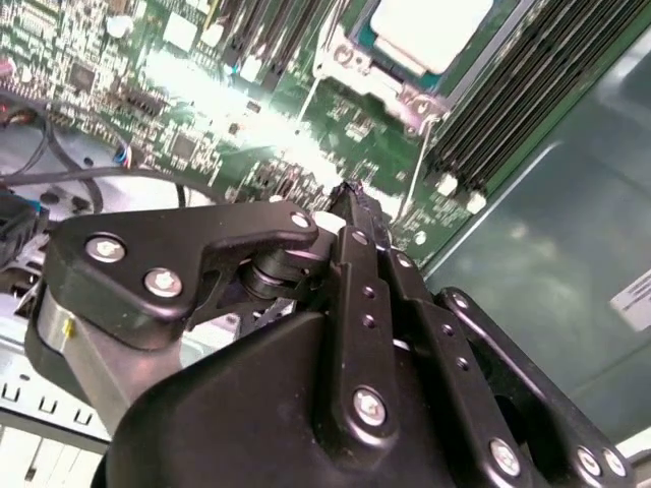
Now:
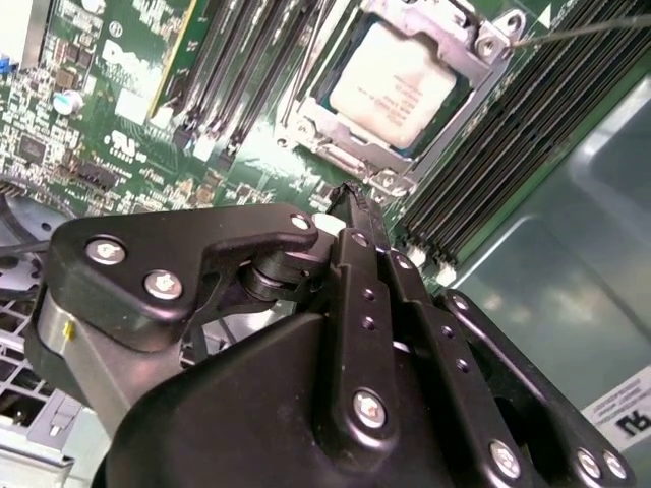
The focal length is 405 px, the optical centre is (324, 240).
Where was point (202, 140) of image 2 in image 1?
[250, 60]
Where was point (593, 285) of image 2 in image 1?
[626, 188]
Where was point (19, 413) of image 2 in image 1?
hidden
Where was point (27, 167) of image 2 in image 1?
[76, 95]
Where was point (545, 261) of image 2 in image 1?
[576, 178]
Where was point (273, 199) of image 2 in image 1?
[310, 128]
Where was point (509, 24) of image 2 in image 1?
out of view
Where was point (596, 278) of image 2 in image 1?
[629, 181]
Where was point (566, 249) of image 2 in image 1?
[596, 163]
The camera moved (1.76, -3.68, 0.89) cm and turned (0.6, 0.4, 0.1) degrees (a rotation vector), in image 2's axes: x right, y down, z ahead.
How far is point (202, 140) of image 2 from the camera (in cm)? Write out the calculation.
Match in image 1: (250, 60)
Lens distortion: small
Without the rotation = (250, 60) rotated by (-0.6, -0.4, -0.1) degrees = (247, 65)
Shift in y = 65 - 140 = -75 px
Pixels from centre = 65 - 240 = -175 px
Depth = (focal length × move down - pixels from centre × move ahead) / shift = (405 × (-3.68) - (-175) × 0.89) / (-75) = (-1490.4 - (-155.75)) / (-75) = -1334.65 / (-75) = 17.8 cm
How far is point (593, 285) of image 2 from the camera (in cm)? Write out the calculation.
Match in image 1: (626, 188)
Lens distortion: small
Without the rotation = (626, 188) rotated by (-0.6, -0.4, -0.1) degrees = (621, 192)
Shift in y = 192 - 285 = -93 px
Pixels from centre = 192 - 240 = -48 px
Depth = (focal length × move down - pixels from centre × move ahead) / shift = (405 × (-3.68) - (-48) × 0.89) / (-93) = (-1490.4 - (-42.72)) / (-93) = -1447.68 / (-93) = 15.6 cm
